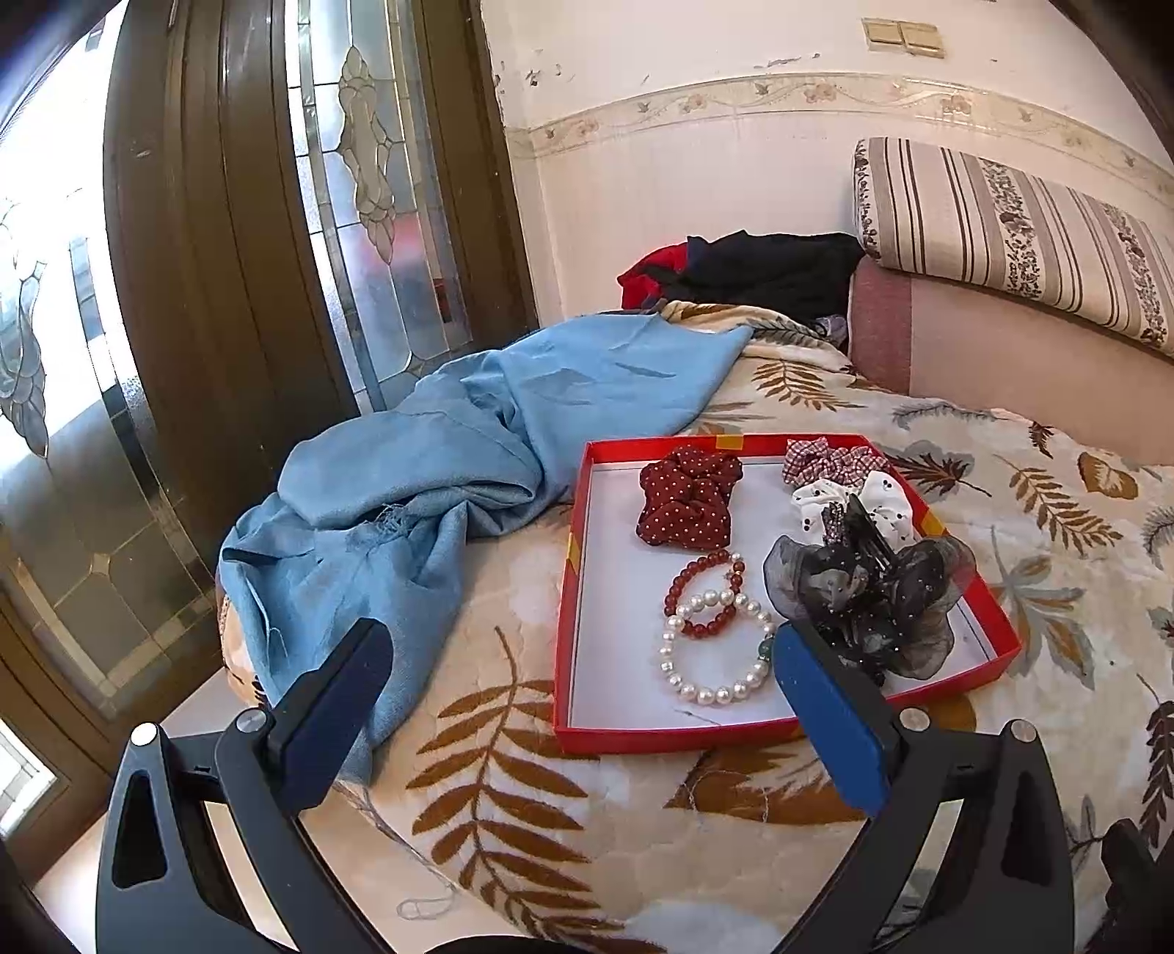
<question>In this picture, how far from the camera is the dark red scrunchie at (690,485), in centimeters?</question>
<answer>30.8 centimeters</answer>
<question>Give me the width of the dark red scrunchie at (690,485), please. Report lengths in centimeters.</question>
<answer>5.8 centimeters</answer>
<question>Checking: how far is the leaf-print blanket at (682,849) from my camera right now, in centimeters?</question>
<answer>14.7 centimeters</answer>
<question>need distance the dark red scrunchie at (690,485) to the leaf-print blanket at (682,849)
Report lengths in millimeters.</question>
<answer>229 millimeters</answer>
